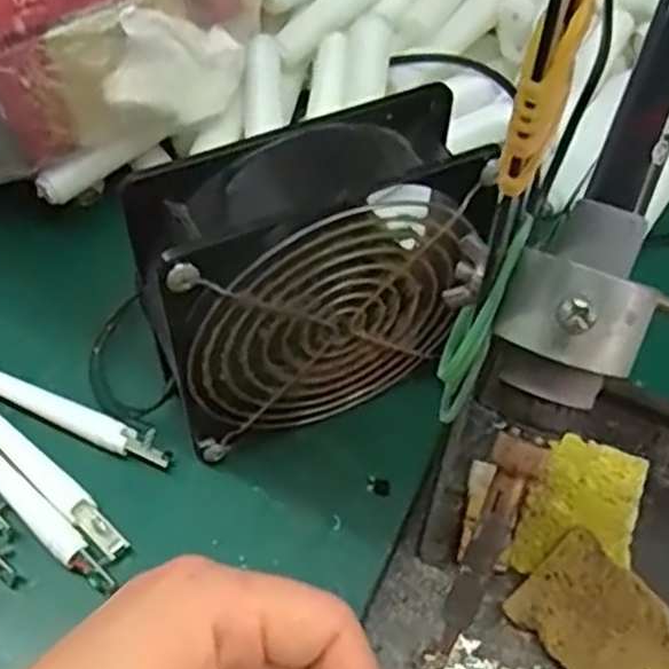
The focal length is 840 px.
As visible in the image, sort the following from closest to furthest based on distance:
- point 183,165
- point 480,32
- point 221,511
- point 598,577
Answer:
point 183,165
point 598,577
point 221,511
point 480,32

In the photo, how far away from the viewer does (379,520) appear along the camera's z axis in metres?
0.316

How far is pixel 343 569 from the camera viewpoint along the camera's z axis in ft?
1.009

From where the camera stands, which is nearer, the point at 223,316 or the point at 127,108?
the point at 223,316

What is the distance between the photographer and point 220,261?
9.48 inches

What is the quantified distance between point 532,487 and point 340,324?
93 millimetres

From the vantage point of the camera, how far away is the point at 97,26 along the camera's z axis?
1.061ft

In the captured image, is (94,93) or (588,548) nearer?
(588,548)

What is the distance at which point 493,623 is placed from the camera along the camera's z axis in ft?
0.930

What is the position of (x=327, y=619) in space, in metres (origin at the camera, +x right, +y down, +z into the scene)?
(-0.002, 0.073, 0.214)

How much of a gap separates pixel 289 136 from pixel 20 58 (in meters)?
0.127

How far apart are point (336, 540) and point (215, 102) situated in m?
0.193

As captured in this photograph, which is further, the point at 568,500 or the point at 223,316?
the point at 568,500

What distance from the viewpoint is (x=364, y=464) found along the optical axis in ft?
1.075

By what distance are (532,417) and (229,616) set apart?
0.284ft

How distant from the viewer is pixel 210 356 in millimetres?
273

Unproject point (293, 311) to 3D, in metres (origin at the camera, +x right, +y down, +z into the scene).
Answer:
(-0.013, -0.008, 0.273)

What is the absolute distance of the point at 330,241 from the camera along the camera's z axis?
253 millimetres

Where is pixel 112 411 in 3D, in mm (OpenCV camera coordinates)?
(-89, 31, 336)

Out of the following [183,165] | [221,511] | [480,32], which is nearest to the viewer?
[183,165]

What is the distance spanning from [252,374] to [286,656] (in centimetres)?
10.5

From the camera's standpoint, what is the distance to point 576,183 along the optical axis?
1.318 feet

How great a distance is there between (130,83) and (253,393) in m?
0.145
